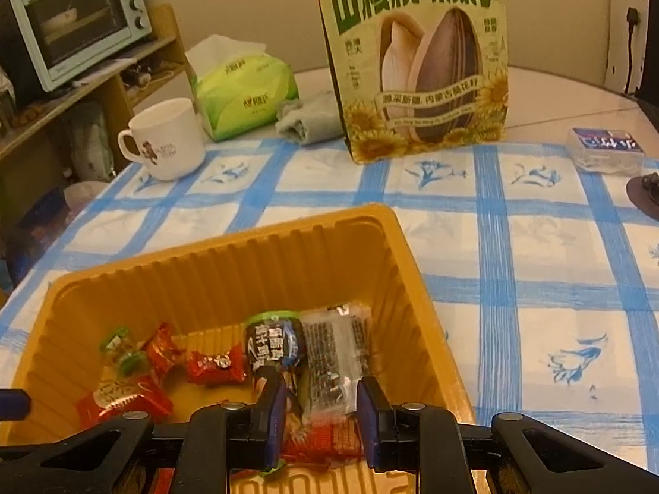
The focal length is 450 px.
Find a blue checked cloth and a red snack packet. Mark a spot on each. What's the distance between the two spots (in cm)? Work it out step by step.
Blue checked cloth: at (634, 334), depth ≈ 26.4 cm
Red snack packet: at (205, 369), depth ≈ 28.7 cm
Offset across the image ≈ 30.6 cm
Depth offset = 28.7 − 26.4 = 2.3 cm
Straight-line distance = √(offset across the image² + depth offset²) = √(30.6² + 2.3²) = 30.7 cm
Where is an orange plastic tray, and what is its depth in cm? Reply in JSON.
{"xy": [353, 254], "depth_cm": 31.2}
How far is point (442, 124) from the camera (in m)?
0.453
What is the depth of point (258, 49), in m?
0.571
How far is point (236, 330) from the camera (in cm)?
33.1
